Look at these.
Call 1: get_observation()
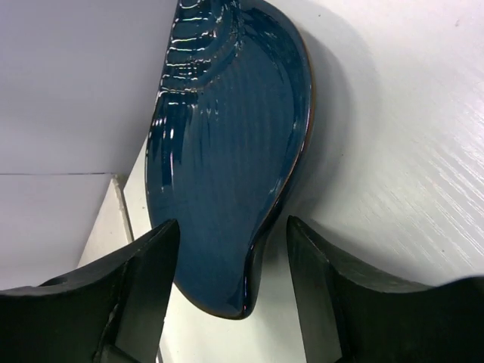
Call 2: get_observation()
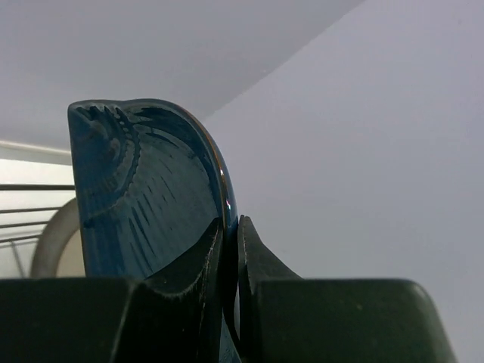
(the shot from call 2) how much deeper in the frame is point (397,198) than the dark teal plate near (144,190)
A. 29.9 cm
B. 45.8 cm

A.

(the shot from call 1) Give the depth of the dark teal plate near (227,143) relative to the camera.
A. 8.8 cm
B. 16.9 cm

B.

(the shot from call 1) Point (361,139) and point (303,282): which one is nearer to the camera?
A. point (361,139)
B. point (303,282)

B.

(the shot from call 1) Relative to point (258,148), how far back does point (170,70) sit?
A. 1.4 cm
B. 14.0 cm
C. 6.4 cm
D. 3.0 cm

C.

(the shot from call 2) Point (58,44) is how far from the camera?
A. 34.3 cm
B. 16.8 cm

A.

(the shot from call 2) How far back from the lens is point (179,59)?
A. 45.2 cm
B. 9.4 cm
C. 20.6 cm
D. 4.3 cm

A.

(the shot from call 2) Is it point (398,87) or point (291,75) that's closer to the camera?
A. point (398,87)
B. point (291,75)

A.

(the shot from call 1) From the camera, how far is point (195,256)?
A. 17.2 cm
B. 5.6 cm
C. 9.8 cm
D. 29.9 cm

A.

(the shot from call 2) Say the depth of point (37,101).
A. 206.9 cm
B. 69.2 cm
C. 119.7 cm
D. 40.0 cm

D.

